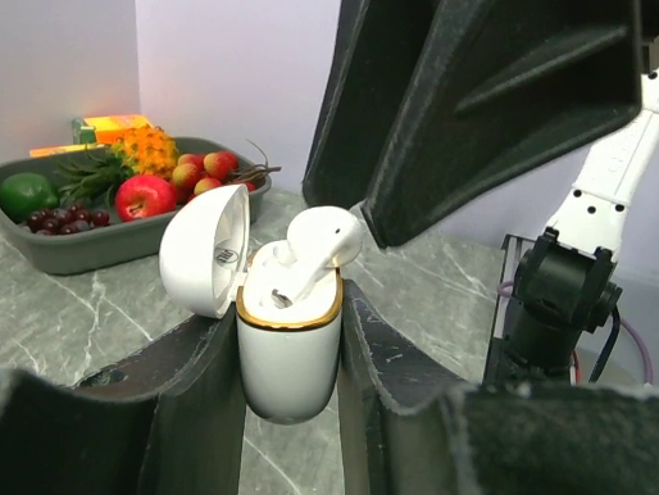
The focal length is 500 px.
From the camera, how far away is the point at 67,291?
1.831 feet

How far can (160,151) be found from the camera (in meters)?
0.736

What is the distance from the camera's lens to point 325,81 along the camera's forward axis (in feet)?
2.605

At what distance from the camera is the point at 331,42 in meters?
0.762

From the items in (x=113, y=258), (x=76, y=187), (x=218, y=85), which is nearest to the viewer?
(x=113, y=258)

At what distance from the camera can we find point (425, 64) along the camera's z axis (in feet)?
0.369

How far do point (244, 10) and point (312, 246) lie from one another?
0.788m

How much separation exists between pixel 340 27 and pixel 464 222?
72.1cm

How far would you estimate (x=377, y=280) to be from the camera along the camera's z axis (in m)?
0.654

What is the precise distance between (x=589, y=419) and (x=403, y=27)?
13.2 centimetres

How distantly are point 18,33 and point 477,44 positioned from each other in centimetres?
81.3

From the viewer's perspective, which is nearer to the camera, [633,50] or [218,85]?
[633,50]

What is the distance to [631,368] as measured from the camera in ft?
1.839

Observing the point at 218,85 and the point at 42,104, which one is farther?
the point at 218,85

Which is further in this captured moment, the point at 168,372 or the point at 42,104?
the point at 42,104

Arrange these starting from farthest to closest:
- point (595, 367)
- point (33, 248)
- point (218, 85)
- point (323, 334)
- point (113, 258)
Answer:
1. point (218, 85)
2. point (113, 258)
3. point (33, 248)
4. point (595, 367)
5. point (323, 334)

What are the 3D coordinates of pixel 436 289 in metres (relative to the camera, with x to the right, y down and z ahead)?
(0.137, 0.053, 0.653)

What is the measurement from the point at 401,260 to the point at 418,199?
0.592 metres

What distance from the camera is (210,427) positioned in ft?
0.289

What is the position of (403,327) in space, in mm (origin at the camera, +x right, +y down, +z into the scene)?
(83, 91, 577)

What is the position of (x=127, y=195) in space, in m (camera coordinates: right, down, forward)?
(-0.266, -0.068, 0.650)

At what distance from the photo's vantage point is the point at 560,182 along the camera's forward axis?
2.436 ft
